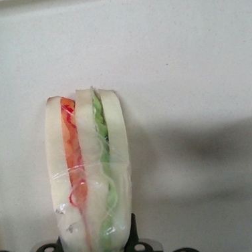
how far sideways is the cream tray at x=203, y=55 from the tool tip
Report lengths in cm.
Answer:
The lateral offset of the cream tray at x=203, y=55 from the gripper fingertips is 7.1 cm right.
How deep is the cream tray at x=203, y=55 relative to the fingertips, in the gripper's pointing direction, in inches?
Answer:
In the pointing direction, the distance still to close between the jaws and the cream tray at x=203, y=55 is 1.2 in.
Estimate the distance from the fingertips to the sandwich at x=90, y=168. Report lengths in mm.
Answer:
The straight-line distance between the gripper tips and the sandwich at x=90, y=168 is 35 mm.
